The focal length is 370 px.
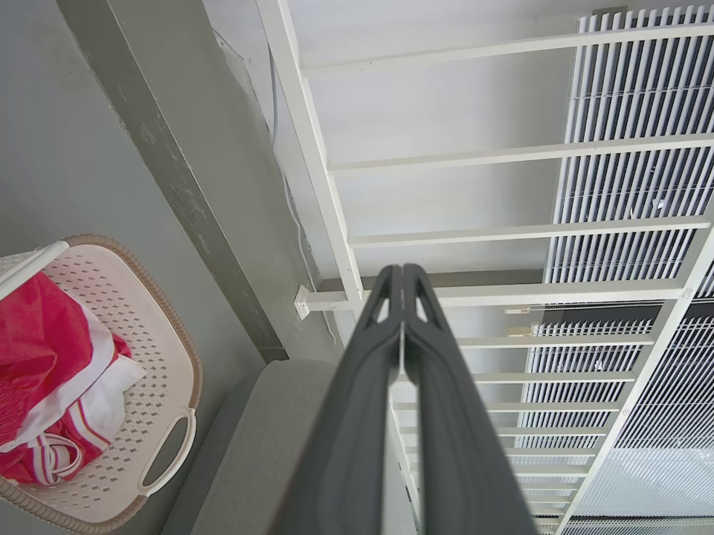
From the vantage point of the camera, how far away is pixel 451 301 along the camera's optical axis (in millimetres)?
947

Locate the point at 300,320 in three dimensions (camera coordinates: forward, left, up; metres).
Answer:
(1.053, 0.161, -0.149)

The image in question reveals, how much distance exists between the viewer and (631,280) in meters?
0.887

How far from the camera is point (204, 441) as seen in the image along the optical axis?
27.70 inches

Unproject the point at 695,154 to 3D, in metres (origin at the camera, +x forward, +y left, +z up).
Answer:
(0.669, -0.700, 0.234)

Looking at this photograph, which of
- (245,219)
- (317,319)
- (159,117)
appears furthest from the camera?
(317,319)

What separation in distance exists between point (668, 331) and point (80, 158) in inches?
51.02

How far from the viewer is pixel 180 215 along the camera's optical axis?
2.290 ft

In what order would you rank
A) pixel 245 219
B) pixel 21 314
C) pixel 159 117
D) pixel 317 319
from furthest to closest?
pixel 317 319 > pixel 245 219 > pixel 159 117 > pixel 21 314

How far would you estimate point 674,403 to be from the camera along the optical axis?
1.196 meters

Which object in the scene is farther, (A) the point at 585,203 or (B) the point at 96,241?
(A) the point at 585,203

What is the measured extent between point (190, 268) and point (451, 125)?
69.2cm

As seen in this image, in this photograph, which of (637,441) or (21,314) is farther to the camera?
(637,441)

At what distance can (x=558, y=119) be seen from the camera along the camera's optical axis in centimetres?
84.6

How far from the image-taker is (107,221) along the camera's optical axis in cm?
56.2

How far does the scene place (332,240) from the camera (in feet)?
2.815

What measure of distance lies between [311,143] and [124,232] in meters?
0.352

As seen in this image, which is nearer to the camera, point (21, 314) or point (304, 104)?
point (21, 314)

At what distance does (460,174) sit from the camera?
0.980 m

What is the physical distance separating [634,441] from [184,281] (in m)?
1.744

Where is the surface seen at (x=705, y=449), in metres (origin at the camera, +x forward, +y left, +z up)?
(1.358, -1.451, -0.771)

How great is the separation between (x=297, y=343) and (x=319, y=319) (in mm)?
180

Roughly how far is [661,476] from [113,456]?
6.973 ft
